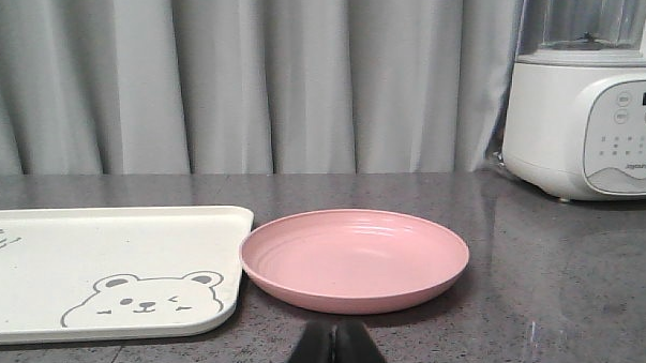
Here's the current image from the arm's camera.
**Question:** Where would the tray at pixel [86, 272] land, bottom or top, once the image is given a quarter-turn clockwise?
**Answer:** top

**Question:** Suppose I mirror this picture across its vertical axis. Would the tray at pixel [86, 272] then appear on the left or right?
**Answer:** right

